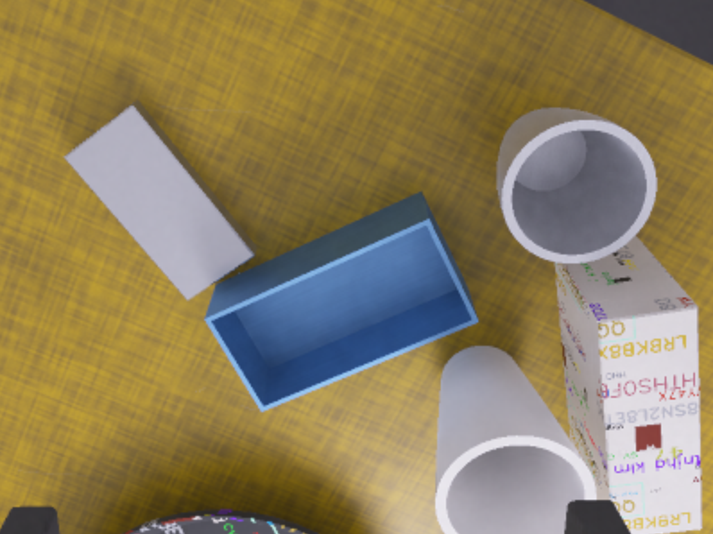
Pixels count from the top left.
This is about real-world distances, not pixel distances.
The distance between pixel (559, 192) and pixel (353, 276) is 106mm.
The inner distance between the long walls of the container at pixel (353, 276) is 52mm.
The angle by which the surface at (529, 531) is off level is 84°.
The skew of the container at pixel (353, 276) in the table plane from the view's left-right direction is 26°.
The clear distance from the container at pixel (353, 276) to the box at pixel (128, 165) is 4mm.
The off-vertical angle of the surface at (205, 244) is 90°.
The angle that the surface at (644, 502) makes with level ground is 0°.
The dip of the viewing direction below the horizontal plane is 66°.
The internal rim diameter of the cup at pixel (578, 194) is 53mm.
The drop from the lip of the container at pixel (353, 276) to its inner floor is 35mm.
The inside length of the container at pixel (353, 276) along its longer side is 109mm.
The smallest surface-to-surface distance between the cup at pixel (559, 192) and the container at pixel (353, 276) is 31mm.
